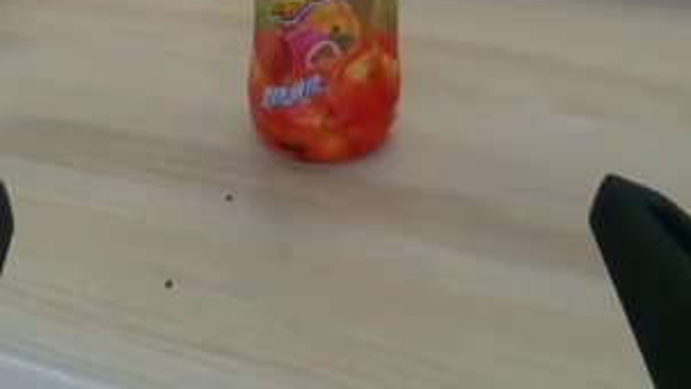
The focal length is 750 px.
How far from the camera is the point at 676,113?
35.8 centimetres

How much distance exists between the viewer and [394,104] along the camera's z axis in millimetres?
314

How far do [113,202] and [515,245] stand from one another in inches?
6.05

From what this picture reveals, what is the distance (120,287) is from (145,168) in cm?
7.4

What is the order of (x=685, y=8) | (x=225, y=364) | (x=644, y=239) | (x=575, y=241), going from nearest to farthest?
(x=644, y=239), (x=225, y=364), (x=575, y=241), (x=685, y=8)

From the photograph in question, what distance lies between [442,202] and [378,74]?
2.20 inches

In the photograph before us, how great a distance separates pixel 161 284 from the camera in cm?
25.1

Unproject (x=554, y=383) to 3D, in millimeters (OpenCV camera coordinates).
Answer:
(60, 55, 223)

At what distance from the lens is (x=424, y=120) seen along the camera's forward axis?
0.35 meters

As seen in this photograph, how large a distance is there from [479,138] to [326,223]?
90 millimetres

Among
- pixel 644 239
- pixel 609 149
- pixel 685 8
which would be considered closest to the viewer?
pixel 644 239

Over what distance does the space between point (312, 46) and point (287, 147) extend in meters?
0.04

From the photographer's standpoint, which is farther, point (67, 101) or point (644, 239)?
point (67, 101)

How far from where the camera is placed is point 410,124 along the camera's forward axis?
1.120ft

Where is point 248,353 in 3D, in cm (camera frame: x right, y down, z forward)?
(-3.1, 4.9, 22.7)

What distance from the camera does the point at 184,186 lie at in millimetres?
299

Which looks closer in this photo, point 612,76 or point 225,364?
point 225,364

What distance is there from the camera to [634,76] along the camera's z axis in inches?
15.25

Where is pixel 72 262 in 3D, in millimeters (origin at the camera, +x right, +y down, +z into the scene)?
(-99, 24, 259)

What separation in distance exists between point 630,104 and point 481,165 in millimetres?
92

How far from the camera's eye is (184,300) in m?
0.24

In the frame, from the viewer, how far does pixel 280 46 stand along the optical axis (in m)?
0.28
